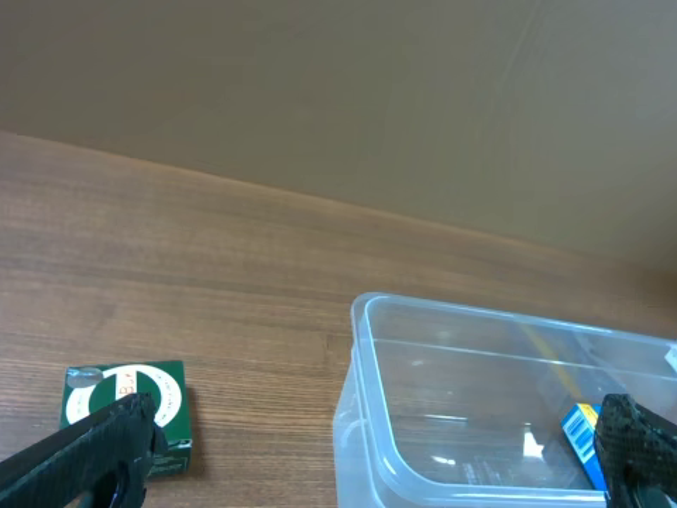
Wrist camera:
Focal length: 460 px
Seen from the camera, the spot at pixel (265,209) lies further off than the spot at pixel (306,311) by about 143 mm.
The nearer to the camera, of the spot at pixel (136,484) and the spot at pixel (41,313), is the spot at pixel (136,484).
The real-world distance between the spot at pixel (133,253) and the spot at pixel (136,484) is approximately 358 mm.
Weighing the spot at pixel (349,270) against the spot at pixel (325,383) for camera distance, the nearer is the spot at pixel (325,383).
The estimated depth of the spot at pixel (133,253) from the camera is 417 mm.
